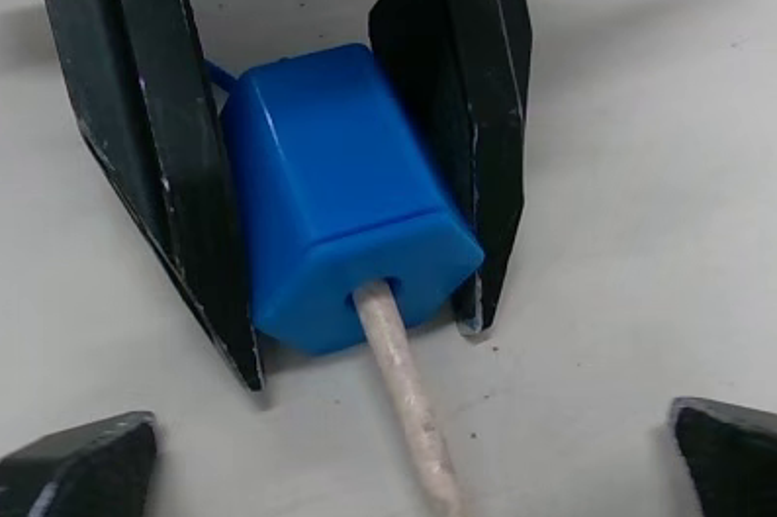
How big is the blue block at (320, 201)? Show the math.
True span: about 2.5 cm
Edges: (246, 225), (432, 165)
Span in the image = sqrt((432 - 246)^2 + (225 - 165)^2) = 195 px
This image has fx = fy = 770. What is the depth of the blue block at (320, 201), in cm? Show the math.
Depth = focal length * true span / span in the image = 770 * 2.5 / 195 = 9.9 cm
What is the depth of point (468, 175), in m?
0.104
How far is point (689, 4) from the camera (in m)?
0.140
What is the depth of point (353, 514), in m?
0.102
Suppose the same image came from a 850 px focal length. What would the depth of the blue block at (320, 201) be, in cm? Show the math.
Depth = focal length * true span / span in the image = 850 * 2.5 / 195 = 10.9 cm
